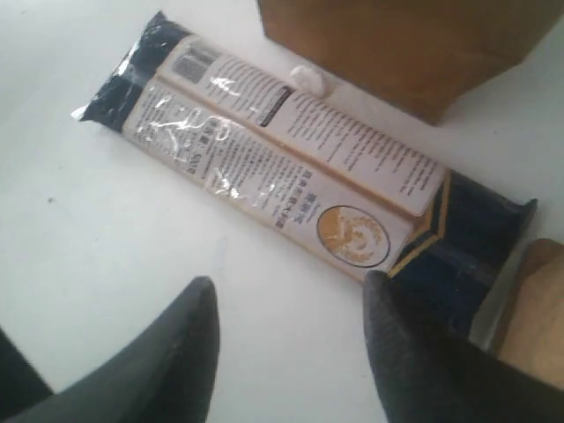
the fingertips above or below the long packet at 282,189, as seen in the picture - below
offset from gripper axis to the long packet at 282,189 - right by 0.1 cm; down by 2.0 cm
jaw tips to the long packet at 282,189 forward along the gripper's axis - 15.8 cm
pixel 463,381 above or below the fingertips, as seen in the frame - below
